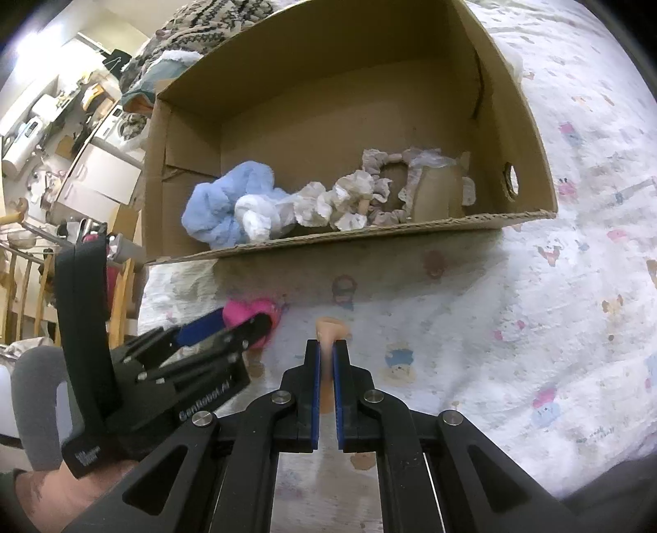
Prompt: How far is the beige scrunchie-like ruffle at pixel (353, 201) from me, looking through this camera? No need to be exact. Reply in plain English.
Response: Around 7 inches.

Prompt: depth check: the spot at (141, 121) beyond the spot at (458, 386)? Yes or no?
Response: Yes

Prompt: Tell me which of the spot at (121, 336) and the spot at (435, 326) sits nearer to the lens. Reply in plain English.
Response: The spot at (435, 326), it seems.

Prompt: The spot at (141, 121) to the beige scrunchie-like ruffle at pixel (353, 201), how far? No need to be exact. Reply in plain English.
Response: approx 34 inches

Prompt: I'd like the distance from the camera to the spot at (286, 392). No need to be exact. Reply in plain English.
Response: Around 3 inches.

